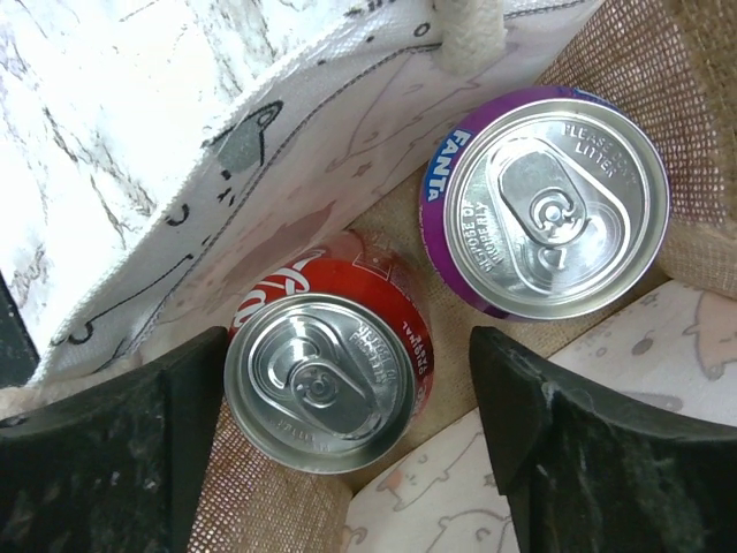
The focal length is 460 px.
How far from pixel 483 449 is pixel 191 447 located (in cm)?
14.1

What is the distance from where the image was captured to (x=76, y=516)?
69 millimetres

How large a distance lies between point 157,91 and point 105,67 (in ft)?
0.10

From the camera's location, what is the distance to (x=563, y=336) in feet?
0.76

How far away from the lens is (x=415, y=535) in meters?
0.19

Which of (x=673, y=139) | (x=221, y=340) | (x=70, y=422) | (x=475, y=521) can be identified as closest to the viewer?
(x=70, y=422)

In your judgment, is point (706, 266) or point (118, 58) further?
point (118, 58)

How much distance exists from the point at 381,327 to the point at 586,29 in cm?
9.6

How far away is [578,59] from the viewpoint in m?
0.13

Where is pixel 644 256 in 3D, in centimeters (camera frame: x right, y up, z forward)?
(6.6, 0.5, 10.8)

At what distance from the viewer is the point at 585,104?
0.341ft

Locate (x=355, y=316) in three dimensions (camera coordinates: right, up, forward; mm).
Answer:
(-4, -10, 119)

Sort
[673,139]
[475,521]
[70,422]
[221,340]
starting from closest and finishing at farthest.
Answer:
[70,422] → [673,139] → [221,340] → [475,521]

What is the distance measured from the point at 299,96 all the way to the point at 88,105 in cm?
20.2

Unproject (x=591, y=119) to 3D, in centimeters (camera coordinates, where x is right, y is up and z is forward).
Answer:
(5.1, 3.7, 10.5)

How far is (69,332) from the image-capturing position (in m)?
0.09

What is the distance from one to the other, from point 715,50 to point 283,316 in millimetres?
107

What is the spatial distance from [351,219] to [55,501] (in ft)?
0.57

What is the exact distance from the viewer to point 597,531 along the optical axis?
74mm

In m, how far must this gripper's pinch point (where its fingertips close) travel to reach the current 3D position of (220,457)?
0.08

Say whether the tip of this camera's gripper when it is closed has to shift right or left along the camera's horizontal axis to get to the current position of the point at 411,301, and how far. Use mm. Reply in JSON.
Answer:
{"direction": "right", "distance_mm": 19}

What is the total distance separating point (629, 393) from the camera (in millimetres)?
172

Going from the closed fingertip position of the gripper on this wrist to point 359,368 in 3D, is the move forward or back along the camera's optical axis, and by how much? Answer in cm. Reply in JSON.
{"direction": "back", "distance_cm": 2.8}

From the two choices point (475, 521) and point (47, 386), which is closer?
point (47, 386)

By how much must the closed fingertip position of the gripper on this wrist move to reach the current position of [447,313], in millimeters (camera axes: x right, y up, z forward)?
(46, 0, 82)

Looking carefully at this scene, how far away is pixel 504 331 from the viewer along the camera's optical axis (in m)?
0.23

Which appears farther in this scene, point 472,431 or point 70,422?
point 472,431
